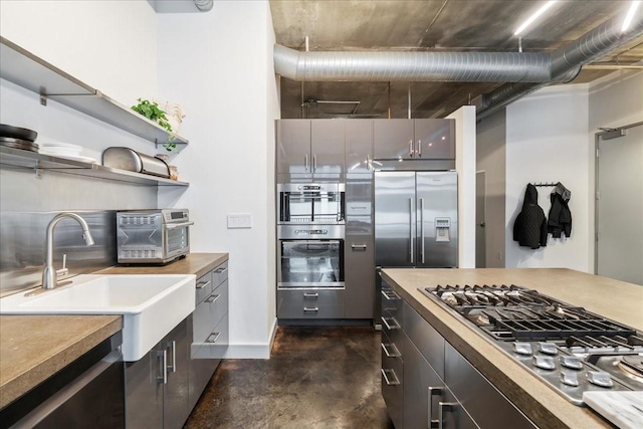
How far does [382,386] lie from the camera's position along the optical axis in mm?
1904

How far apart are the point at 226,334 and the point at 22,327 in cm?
173

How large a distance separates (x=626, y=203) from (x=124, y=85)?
5807 mm

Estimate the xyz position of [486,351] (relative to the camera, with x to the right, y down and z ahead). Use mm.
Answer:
(434, 359, 782)

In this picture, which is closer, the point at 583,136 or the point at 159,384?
the point at 159,384

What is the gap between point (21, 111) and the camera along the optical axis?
144cm

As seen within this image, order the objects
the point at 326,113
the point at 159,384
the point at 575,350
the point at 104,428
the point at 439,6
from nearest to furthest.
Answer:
the point at 575,350, the point at 104,428, the point at 159,384, the point at 439,6, the point at 326,113

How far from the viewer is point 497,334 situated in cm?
87

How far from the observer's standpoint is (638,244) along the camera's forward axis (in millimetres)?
3779

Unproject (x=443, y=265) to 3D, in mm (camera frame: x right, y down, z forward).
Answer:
(1374, 577, 3354)

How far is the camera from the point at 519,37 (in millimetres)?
3408

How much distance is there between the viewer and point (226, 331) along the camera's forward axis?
8.43 feet

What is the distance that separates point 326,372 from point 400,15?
11.3ft

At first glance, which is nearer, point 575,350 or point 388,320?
point 575,350

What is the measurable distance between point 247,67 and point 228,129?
571 millimetres

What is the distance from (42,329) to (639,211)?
568 centimetres

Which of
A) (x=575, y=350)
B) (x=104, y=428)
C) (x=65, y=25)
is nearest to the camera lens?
(x=575, y=350)

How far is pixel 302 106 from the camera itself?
518cm

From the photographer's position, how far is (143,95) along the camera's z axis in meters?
2.46

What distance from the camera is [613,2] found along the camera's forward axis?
9.20 feet

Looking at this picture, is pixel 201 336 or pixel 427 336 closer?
pixel 427 336

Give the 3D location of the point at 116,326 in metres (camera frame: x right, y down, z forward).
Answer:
(-0.73, 0.39, 1.05)

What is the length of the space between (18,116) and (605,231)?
20.2 feet
